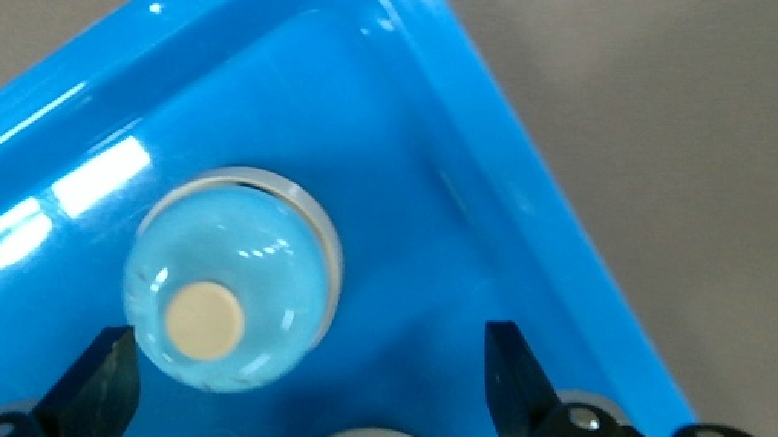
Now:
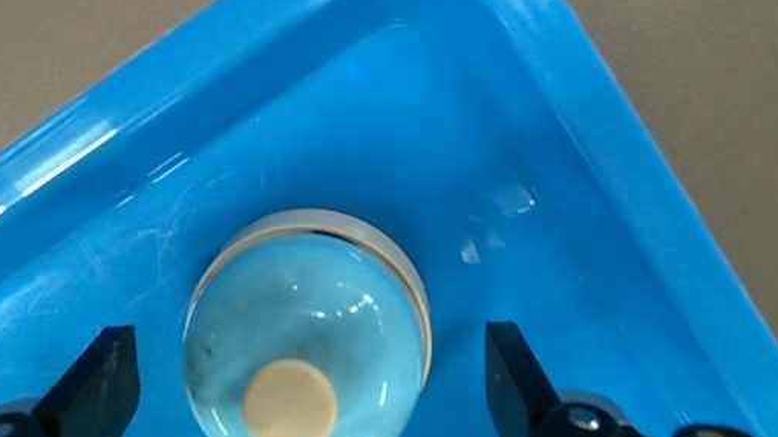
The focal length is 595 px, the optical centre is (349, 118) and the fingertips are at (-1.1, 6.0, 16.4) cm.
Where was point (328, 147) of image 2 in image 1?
[261, 116]
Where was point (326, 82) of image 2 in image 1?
[258, 59]
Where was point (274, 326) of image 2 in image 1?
[197, 256]
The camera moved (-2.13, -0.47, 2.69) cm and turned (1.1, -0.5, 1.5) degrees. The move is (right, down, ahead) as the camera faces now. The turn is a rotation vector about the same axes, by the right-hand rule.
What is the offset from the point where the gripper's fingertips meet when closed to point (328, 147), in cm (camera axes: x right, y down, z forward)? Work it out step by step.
In image 1: (261, 116)
Lens distortion: small
Without the rotation = (261, 116) rotated by (-1.1, 0.5, -1.5) degrees = (266, 130)
Shift in x = 266 - 328 = -62 px
Pixels from centre = 266 - 349 = -83 px
Depth = (focal length × move right - pixels from centre × move ahead) / shift = (595 × (-2.13) - (-83) × 2.69) / (-62) = (-1267.35 - (-223.27)) / (-62) = -1044.08 / (-62) = 16.8 cm
Right of the camera = (x - centre x) × depth / focal length = (328 - 349) × 16.8 / 595 = -0.6 cm
Down from the camera = (y - centre y) × depth / focal length = (147 - 118) × 16.8 / 595 = 0.8 cm
Offset = (right, down, depth) - fingertips = (-0.6, 0.8, 16.8) - (-1.1, 6.0, 16.4) = (0.5, -5.2, 0.4) cm
Between the fingers? no
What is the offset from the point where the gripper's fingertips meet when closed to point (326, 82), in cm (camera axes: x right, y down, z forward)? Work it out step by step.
In image 1: (258, 59)
Lens distortion: small
Without the rotation = (258, 59) rotated by (-1.1, 0.5, -1.5) degrees = (262, 73)
Shift in x = 262 - 326 = -64 px
Pixels from centre = 262 - 349 = -87 px
Depth = (focal length × move right - pixels from centre × move ahead) / shift = (595 × (-2.13) - (-87) × 2.69) / (-64) = (-1267.35 - (-234.03)) / (-64) = -1033.32 / (-64) = 16.1 cm
Right of the camera = (x - centre x) × depth / focal length = (326 - 349) × 16.1 / 595 = -0.6 cm
Down from the camera = (y - centre y) × depth / focal length = (82 - 118) × 16.1 / 595 = -1.0 cm
Offset = (right, down, depth) - fingertips = (-0.6, -1.0, 16.1) - (-1.1, 6.0, 16.4) = (0.5, -7.0, -0.3) cm
Between the fingers? no
